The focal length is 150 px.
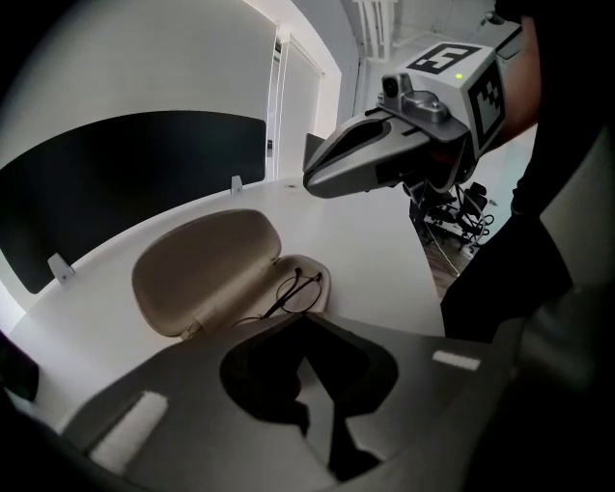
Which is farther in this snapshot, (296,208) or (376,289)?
(296,208)

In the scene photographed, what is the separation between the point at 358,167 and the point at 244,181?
497 millimetres

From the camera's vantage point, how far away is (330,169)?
10.4 centimetres

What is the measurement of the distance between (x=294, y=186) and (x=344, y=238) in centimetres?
40.5

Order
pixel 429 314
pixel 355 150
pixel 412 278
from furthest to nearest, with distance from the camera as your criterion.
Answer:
pixel 412 278 → pixel 429 314 → pixel 355 150

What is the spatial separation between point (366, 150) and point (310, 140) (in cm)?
84.6

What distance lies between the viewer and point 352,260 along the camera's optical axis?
230mm

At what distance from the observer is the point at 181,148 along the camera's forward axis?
243mm

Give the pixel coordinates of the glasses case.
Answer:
(207, 270)

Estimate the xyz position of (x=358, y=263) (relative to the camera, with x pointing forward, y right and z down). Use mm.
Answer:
(226, 82, 29)

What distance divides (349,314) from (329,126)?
5.431 feet

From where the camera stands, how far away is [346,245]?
0.869 ft

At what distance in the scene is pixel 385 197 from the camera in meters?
0.642

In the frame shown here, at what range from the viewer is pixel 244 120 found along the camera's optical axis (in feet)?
1.167

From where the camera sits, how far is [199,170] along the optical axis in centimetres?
31.3

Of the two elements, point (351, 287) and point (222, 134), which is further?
point (222, 134)

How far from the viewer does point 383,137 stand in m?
0.087

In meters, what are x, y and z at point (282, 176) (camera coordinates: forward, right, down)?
(1.024, -0.187, -0.527)
